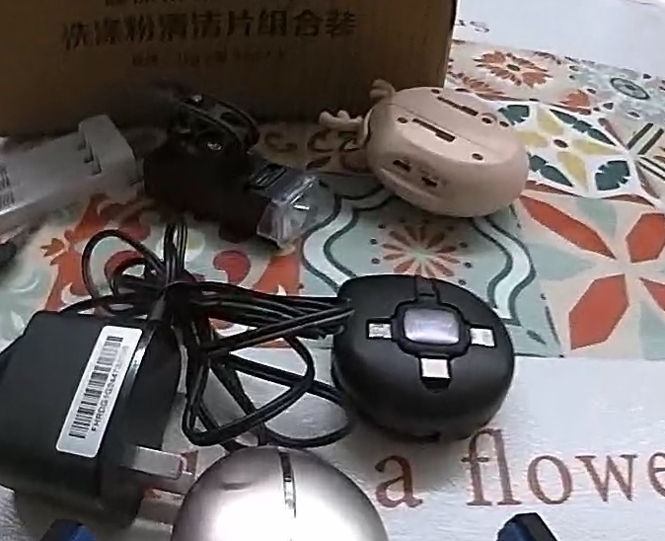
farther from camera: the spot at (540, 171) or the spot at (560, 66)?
spot at (560, 66)

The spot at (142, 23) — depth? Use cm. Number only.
24.4

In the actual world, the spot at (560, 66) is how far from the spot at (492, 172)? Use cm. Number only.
22.6

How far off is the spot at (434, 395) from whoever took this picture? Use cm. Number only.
15.5

